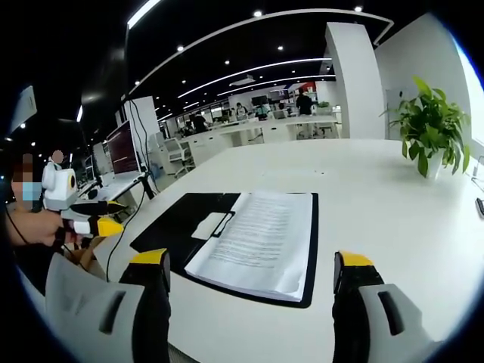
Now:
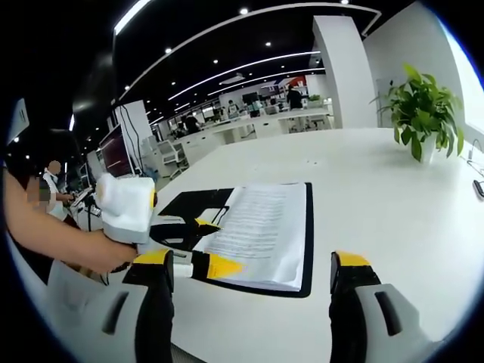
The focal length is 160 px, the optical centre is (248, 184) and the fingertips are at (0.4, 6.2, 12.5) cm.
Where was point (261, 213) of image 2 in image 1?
[266, 221]
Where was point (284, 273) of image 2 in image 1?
[287, 283]
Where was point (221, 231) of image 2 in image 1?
[225, 237]
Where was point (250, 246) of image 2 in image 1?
[255, 255]
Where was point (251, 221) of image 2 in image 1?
[256, 229]
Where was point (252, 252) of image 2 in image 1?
[257, 260]
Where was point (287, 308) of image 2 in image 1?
[289, 317]
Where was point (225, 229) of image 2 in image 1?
[230, 235]
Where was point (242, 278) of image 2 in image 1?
[245, 286]
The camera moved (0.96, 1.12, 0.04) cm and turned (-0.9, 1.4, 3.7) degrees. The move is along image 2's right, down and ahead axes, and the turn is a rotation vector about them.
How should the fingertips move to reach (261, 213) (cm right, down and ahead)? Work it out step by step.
In image 1: (266, 221)
Lens distortion: small
Without the rotation = (266, 221) rotated by (0.9, -1.4, -3.7) degrees = (264, 217)
Disparity in y = 217 - 213 = 4 px, too small to triangulate
Estimated depth ≈ 35.4 cm
Right of the camera = (x - centre x) × depth / focal length = (261 - 248) × 35.4 / 160 = 2.9 cm
Down from the camera = (y - centre y) × depth / focal length = (213 - 184) × 35.4 / 160 = 6.4 cm
From the fingertips = (right, down, depth) - fingertips = (2.9, 6.4, 35.4) - (0.4, 6.2, 12.5) = (2.5, 0.2, 22.9) cm
Between the fingers? no
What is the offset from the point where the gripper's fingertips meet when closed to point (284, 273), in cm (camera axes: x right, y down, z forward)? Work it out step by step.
In image 1: (287, 283)
Lens distortion: too large to triangulate
Estimated depth ≈ 20.0 cm
Right of the camera ≈ 5.2 cm
Down from the camera ≈ 12.7 cm
From the fingertips = (right, down, depth) - fingertips = (5.2, 12.7, 20.0) - (0.4, 6.2, 12.5) = (4.8, 6.5, 7.5) cm
Between the fingers? no
